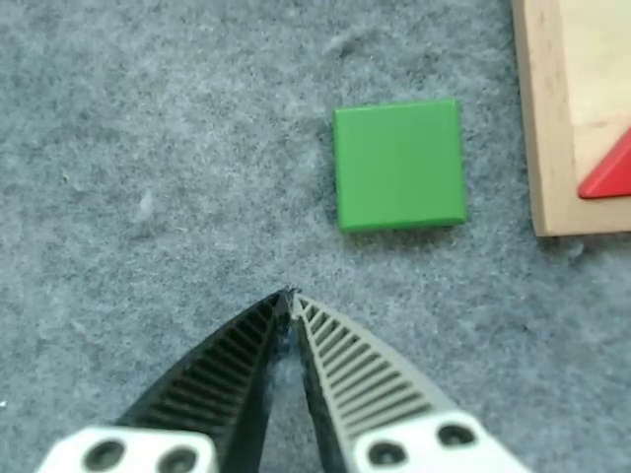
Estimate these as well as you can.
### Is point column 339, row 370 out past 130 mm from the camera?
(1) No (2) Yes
1

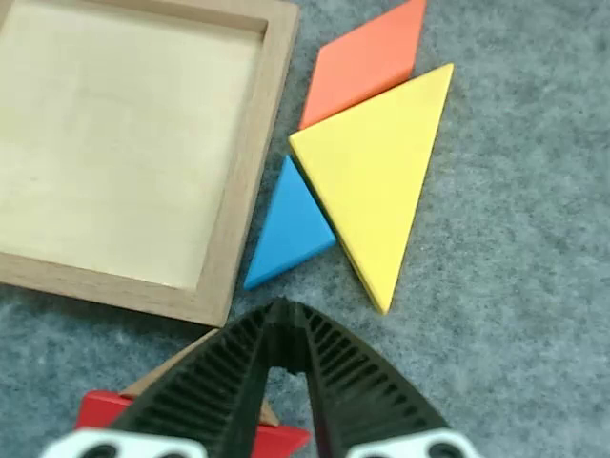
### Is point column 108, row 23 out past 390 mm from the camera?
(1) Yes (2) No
2

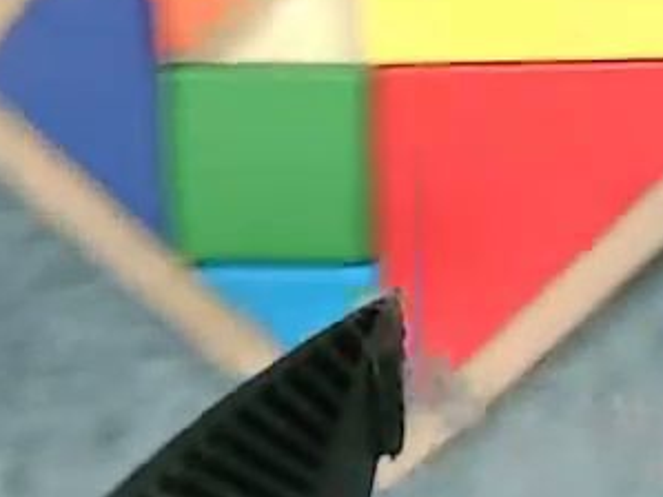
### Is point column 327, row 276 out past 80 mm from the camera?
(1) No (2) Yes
2

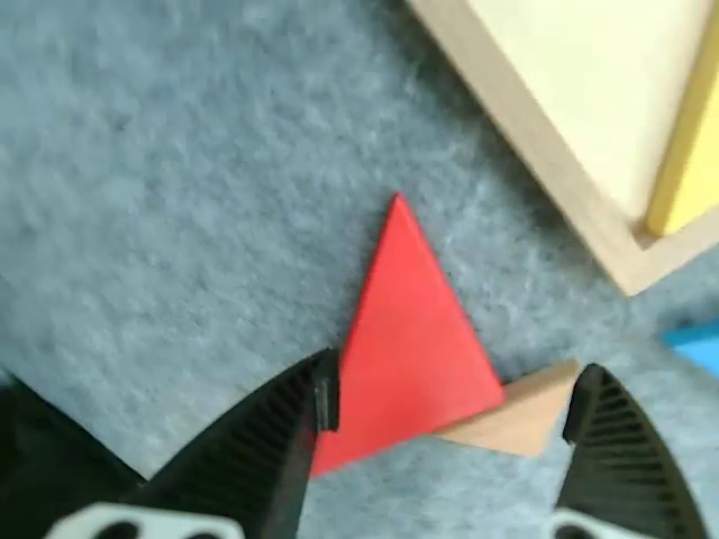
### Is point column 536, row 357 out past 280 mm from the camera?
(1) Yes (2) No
2

